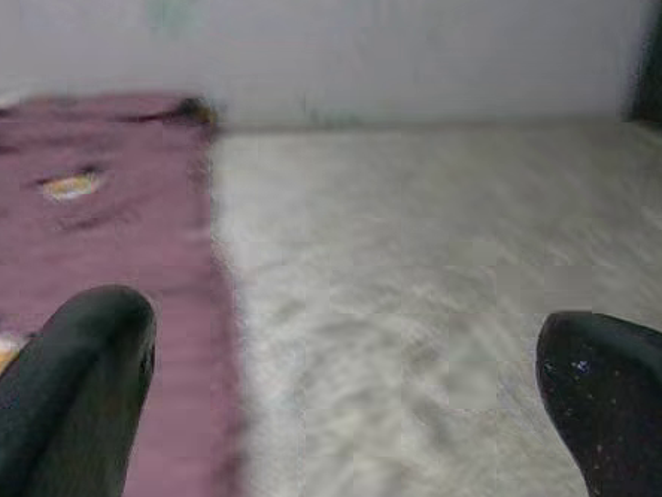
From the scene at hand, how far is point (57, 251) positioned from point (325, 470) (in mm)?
509

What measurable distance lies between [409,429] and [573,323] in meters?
0.52

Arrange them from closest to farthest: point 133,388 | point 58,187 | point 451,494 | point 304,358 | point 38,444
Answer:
point 38,444
point 133,388
point 451,494
point 304,358
point 58,187

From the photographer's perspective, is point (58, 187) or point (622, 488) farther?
point (58, 187)

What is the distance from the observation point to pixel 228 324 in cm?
71.3

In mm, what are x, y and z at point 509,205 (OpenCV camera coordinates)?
(308, -73, 1074)

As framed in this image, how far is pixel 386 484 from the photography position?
1.730 feet

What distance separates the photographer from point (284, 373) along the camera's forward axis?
65.4cm

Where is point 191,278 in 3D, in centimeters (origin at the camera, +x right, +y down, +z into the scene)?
(-17.9, 3.9, 77.4)

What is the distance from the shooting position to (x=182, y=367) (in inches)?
24.33

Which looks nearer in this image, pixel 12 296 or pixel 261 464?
pixel 261 464

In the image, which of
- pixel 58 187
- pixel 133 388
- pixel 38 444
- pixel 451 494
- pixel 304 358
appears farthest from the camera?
pixel 58 187

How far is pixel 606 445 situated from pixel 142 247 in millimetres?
812

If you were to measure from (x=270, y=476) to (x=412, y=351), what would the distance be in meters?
0.24

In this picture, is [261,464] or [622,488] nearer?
[622,488]

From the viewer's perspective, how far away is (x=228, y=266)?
0.85 metres

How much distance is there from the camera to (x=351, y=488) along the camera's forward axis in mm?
522

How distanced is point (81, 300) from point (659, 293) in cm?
89.7

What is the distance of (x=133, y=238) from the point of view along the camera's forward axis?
85.6 centimetres

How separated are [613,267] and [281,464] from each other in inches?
23.55

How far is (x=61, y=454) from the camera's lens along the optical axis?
0.06m

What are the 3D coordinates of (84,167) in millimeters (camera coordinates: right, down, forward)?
(-427, -138, 1048)

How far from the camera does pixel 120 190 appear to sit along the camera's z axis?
3.216ft
